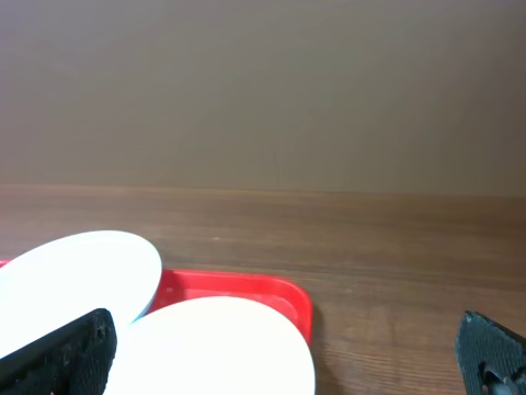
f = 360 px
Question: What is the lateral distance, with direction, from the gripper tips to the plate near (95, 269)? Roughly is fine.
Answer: It comes to 9 inches left.

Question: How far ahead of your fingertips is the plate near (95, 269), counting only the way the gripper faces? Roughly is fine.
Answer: I'd say 10 inches.

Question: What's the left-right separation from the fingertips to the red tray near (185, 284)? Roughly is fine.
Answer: I'd say 4 inches left.

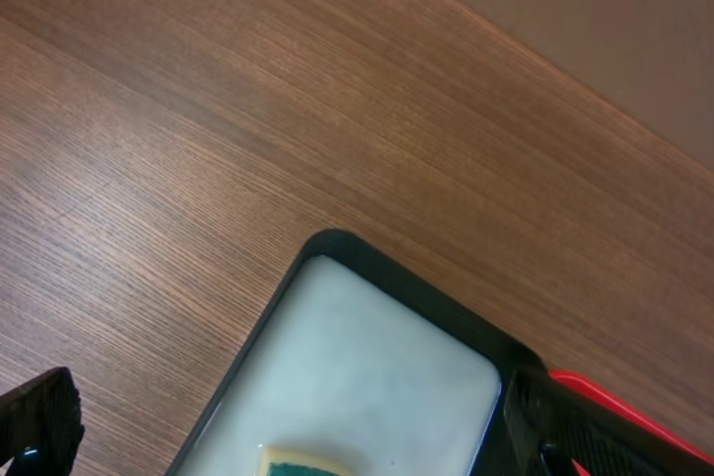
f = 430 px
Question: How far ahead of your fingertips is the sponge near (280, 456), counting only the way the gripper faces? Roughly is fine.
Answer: I'd say 4 inches.

